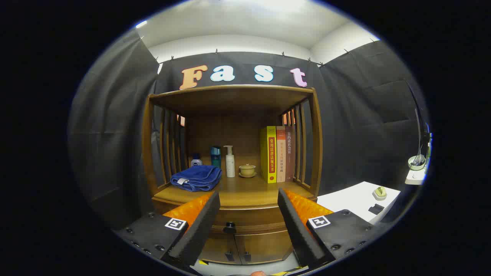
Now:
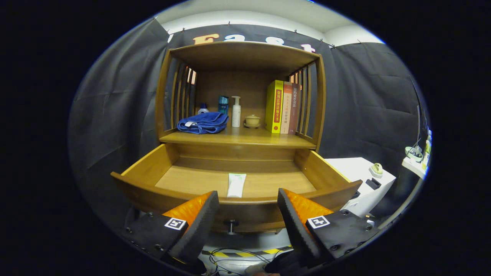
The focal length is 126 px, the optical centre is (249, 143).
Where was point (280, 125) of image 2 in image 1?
[276, 175]
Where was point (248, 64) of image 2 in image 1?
[237, 108]
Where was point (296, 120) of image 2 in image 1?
[292, 166]
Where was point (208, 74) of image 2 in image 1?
[197, 118]
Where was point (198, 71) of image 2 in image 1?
[186, 116]
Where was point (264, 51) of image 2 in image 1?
[253, 95]
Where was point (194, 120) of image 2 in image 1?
[186, 177]
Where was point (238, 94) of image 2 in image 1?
[230, 141]
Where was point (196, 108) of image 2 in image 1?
[188, 158]
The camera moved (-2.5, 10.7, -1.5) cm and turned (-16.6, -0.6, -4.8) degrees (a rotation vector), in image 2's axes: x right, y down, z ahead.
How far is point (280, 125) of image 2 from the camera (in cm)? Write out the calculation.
In image 1: (276, 175)
Lens distortion: too large to triangulate
Depth by eye ≈ 56.3 cm
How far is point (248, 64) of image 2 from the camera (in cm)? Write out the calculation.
In image 1: (237, 108)
Lens distortion: too large to triangulate
Depth by eye ≈ 51.9 cm
